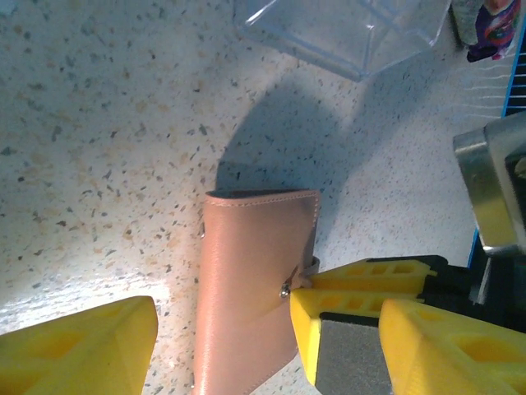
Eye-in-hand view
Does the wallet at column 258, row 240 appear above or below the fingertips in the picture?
above
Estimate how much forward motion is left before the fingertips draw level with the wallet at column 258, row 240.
~5.1 centimetres
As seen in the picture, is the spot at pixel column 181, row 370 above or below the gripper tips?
below
